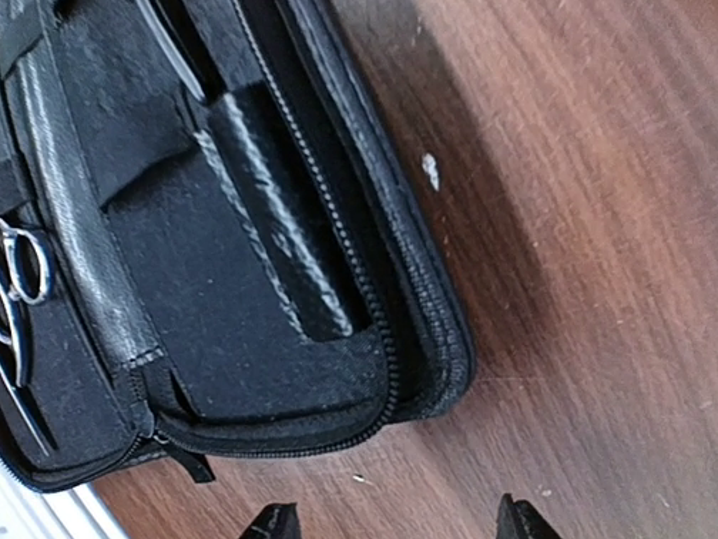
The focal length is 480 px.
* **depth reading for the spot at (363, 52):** 0.118 meters
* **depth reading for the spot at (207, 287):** 0.121 meters
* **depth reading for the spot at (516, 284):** 0.120 meters
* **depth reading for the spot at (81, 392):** 0.151 meters
